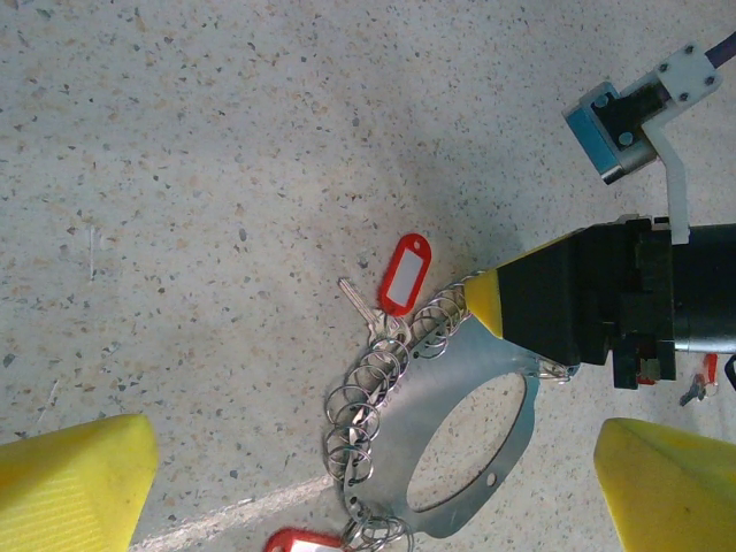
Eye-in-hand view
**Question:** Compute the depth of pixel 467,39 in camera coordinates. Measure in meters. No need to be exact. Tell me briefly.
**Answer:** Relative to the camera, pixel 467,39 sits at a depth of 0.28 m.

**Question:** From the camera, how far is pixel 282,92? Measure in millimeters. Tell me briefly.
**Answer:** Pixel 282,92 lies at roughly 210 mm from the camera.

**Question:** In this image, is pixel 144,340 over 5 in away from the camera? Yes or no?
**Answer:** yes

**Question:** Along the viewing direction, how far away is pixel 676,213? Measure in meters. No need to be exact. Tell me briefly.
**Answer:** The camera sees pixel 676,213 at a depth of 0.18 m.

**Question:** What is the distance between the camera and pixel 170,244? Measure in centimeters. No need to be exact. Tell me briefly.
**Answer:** The camera sees pixel 170,244 at a depth of 18 cm.

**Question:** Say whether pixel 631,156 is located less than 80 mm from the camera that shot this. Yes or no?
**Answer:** no

